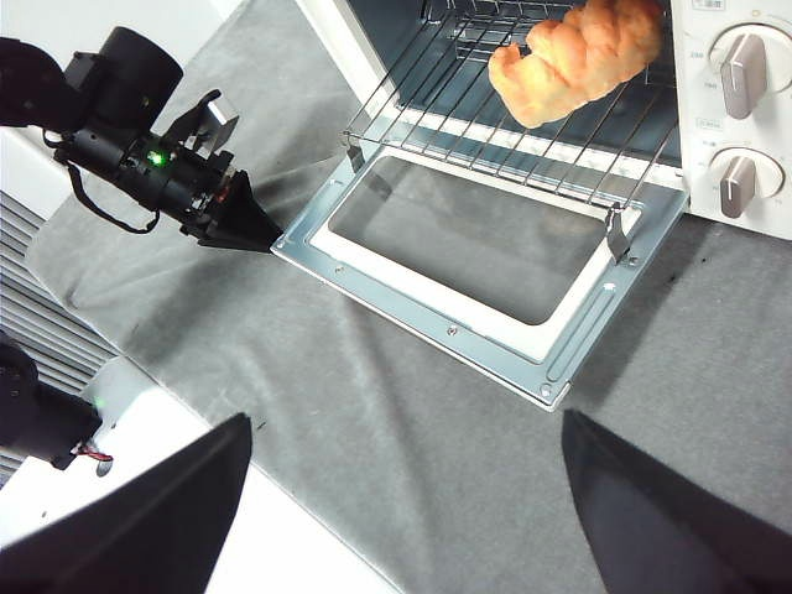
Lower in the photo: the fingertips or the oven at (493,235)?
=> The fingertips are lower in the photo.
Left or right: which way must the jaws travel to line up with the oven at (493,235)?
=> I'm going with right.
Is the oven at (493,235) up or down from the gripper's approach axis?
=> Shift down.
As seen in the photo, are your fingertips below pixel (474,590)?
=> No.
